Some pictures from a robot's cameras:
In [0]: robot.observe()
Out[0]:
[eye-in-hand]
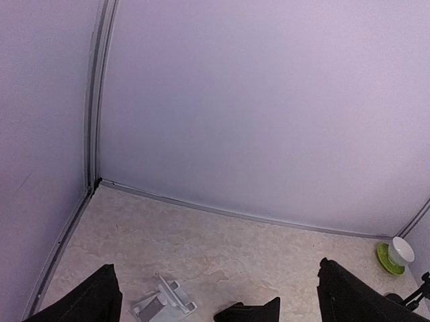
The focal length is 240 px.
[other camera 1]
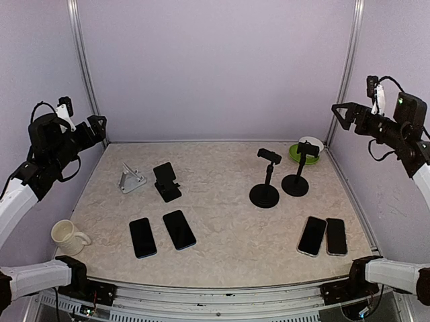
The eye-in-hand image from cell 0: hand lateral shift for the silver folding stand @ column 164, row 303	0.08 meters to the left
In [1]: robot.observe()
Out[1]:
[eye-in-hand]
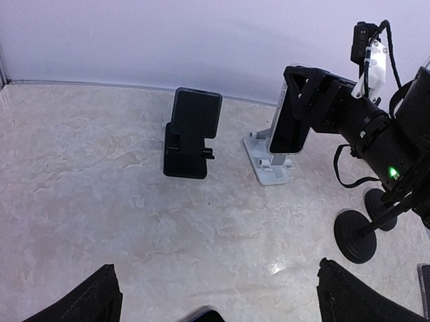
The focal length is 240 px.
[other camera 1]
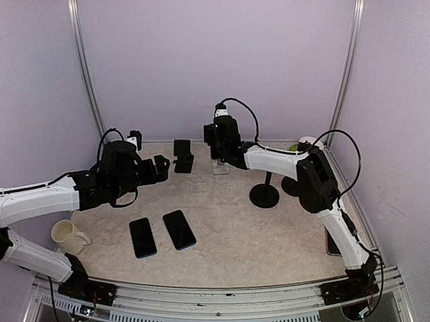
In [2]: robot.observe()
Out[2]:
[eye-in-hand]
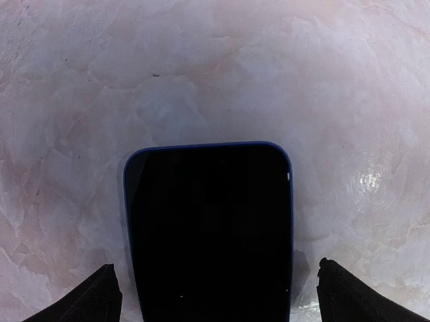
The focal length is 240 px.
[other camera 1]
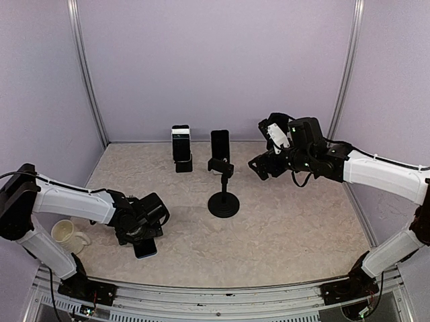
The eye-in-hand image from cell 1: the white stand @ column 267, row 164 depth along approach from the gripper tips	0.31 meters
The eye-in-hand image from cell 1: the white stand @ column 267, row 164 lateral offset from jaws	0.09 meters to the right
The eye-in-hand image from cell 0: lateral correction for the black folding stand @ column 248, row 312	right
